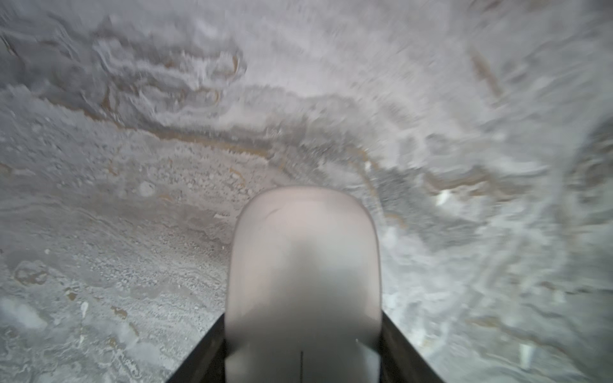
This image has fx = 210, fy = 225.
What is the distance between the camera and the spot at 113,155? (in centimetres)
14.4cm
Camera distance of the spot at 313,126? (in centimetres)
15.2cm
What's the distance to the spot at 216,172 from the camera position? (in centimetres)
14.8cm
Quick one: depth of the spot at 259,120? (in centimetres)
15.0cm
